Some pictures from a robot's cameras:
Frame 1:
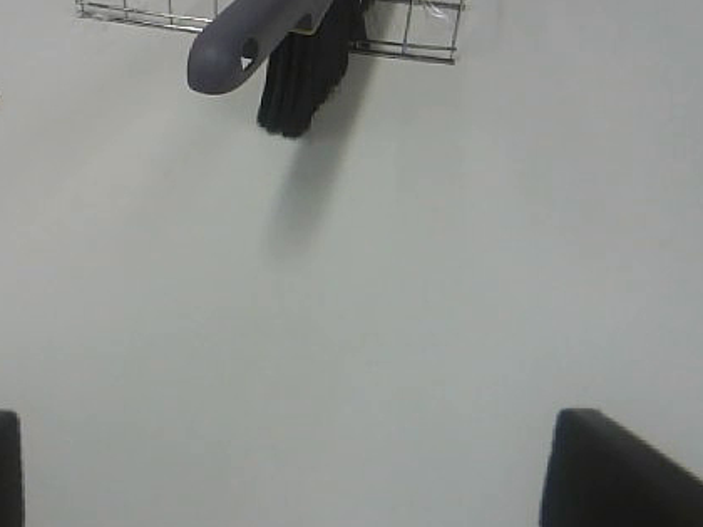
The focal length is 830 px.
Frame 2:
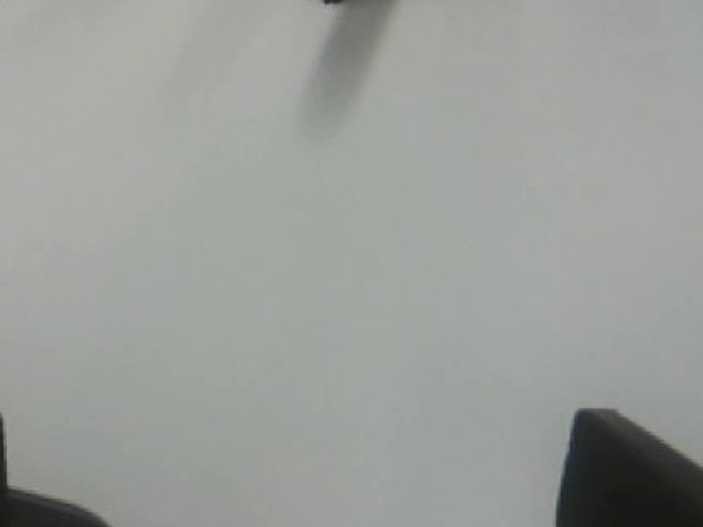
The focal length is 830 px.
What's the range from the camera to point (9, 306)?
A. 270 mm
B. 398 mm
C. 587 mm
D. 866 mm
B.
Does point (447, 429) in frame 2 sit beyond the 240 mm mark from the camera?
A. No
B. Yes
B.
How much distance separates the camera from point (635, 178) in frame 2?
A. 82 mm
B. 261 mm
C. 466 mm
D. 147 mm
C.
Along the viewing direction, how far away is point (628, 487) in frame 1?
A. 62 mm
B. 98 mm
B.
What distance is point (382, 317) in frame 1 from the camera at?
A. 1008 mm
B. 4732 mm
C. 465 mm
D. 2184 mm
C.
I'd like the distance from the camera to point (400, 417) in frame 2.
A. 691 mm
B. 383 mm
B.
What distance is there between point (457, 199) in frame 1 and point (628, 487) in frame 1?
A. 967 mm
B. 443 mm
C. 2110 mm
B.
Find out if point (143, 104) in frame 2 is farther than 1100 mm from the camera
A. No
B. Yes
A.
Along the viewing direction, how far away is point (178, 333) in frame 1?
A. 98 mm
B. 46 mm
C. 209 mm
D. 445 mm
D.
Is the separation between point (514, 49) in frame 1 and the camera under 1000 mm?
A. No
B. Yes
B.
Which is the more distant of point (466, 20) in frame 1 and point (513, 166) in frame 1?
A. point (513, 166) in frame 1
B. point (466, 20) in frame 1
B.
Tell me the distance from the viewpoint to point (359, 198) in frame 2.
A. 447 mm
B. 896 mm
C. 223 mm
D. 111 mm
A.
